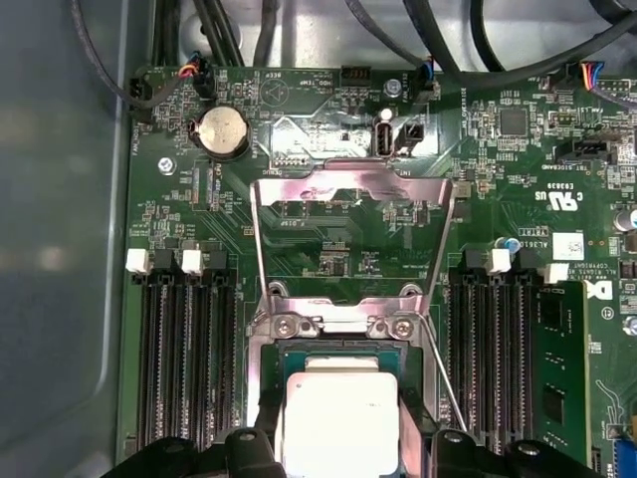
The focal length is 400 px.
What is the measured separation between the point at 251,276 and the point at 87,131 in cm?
8.0

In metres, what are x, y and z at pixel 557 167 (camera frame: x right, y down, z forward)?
(0.103, -0.032, 0.166)

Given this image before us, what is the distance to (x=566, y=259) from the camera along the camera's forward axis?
164 millimetres

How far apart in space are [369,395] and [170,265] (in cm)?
8.8

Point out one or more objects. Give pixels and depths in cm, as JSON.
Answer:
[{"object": "cpu cover", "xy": [348, 181], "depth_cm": 15.8}]

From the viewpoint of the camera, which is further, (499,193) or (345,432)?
(499,193)

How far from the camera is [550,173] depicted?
16.6 centimetres

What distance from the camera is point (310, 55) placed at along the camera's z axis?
184 millimetres

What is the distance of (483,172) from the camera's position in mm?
166

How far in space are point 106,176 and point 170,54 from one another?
0.072 m

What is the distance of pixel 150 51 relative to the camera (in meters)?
0.183

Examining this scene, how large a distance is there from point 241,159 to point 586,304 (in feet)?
0.452

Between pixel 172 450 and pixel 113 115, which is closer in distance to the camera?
pixel 172 450

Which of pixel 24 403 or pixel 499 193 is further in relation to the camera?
pixel 499 193

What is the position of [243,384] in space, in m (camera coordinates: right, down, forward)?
(-0.029, 0.057, 0.158)

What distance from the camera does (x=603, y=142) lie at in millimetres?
156

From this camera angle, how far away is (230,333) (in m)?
0.159

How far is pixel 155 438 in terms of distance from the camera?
15.6 cm
